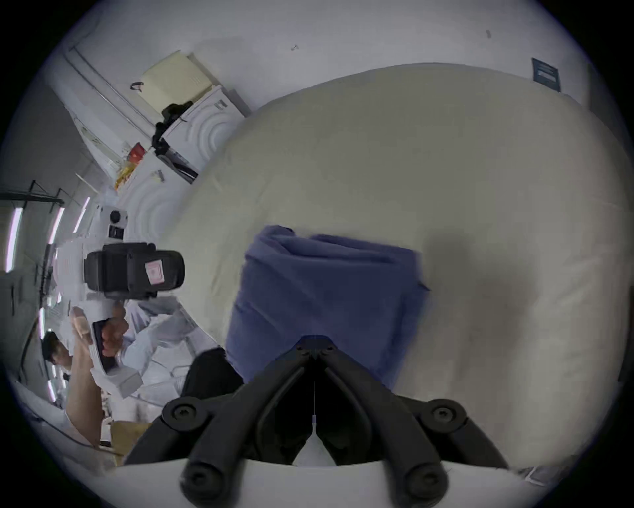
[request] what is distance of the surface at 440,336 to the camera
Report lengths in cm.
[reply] About 13.5 cm.
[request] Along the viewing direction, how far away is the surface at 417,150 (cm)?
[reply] About 23.1 cm.
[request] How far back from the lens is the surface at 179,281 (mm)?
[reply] About 135 mm.
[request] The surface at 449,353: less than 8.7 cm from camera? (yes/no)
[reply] No.
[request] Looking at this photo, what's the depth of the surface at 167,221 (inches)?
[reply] About 33.3 in.
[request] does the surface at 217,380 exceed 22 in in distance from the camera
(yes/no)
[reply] No.
